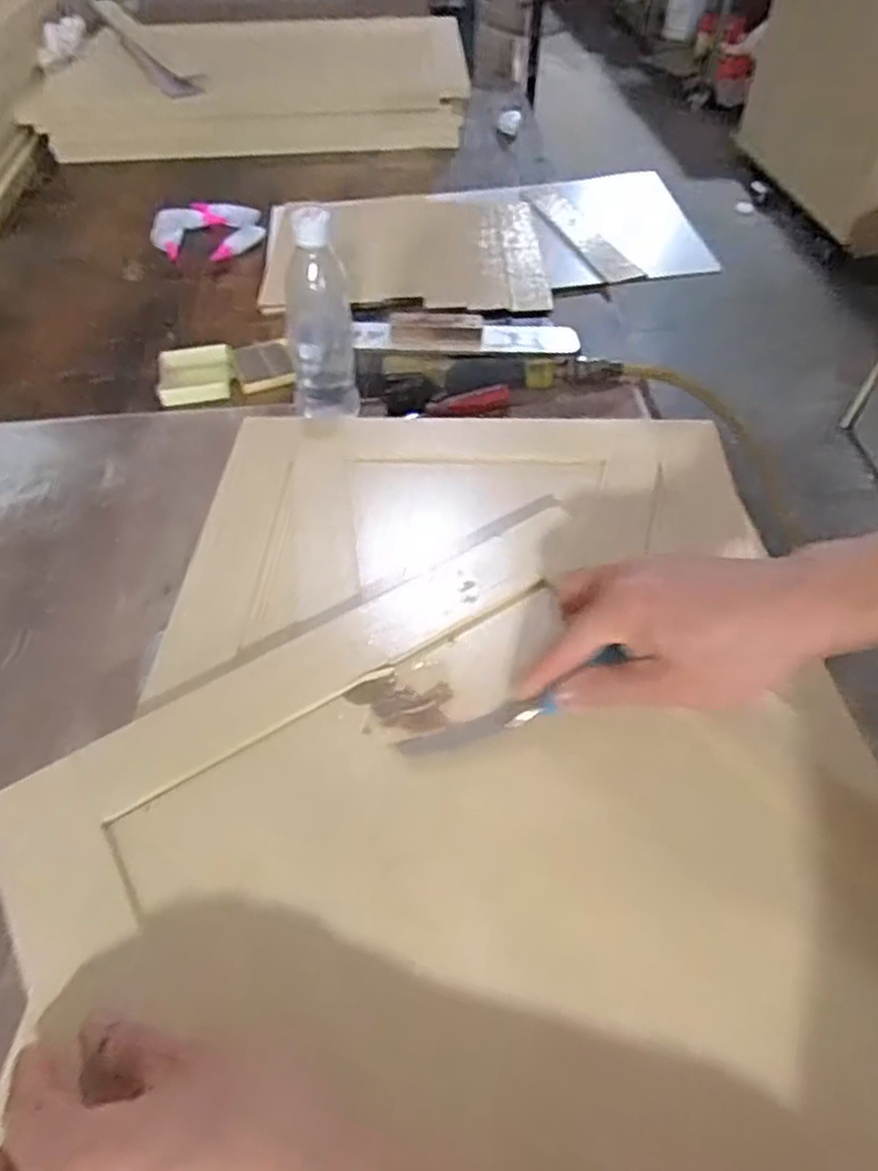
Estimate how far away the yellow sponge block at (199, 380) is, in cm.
76.9
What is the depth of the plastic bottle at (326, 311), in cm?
64.8
